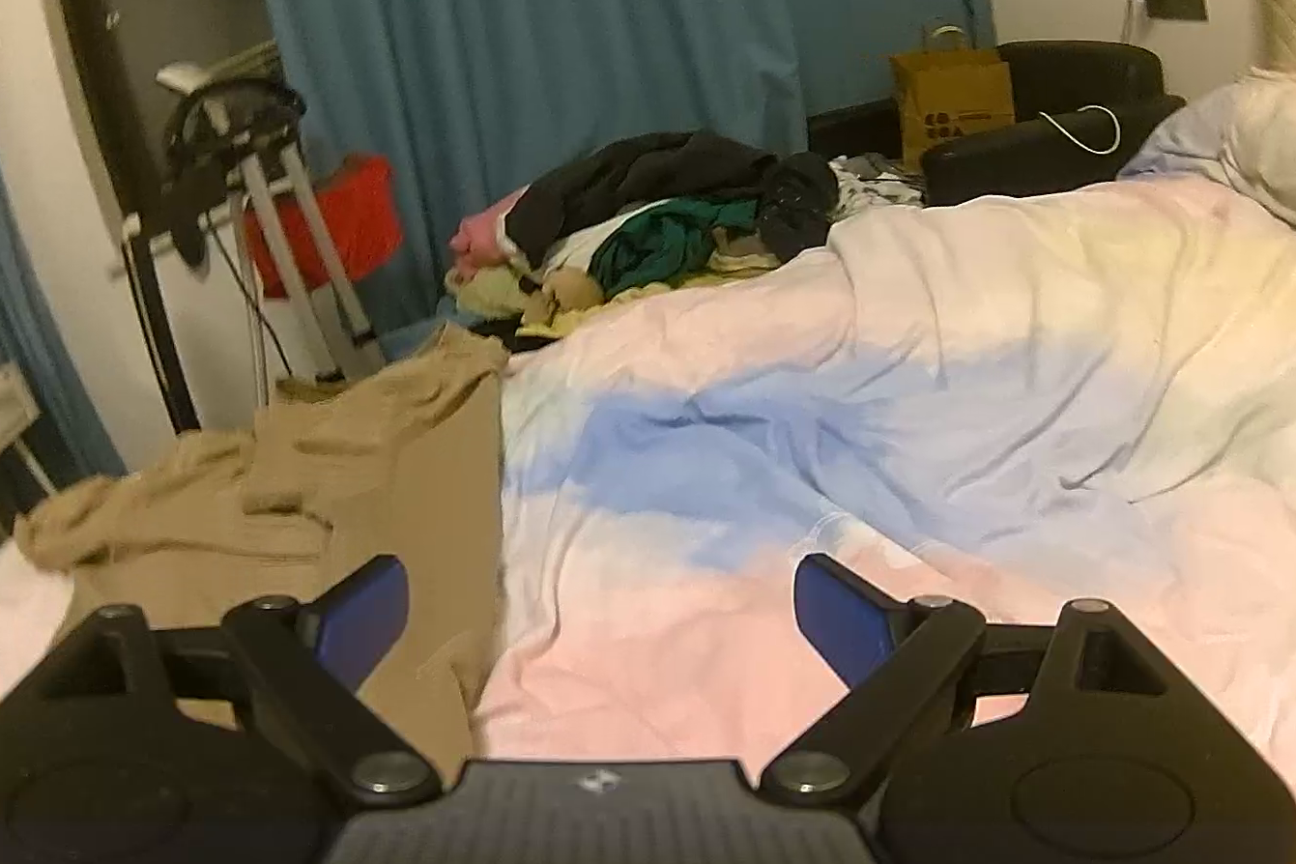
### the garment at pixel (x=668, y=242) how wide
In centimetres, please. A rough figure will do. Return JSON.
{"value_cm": 13}

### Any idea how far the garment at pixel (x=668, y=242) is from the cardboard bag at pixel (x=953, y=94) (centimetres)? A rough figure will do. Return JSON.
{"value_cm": 76}

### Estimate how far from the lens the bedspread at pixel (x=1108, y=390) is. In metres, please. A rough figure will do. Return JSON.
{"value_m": 0.38}

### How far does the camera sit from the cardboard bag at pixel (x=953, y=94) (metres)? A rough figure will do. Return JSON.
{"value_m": 1.32}

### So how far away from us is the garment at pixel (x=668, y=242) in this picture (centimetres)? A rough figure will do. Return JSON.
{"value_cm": 118}

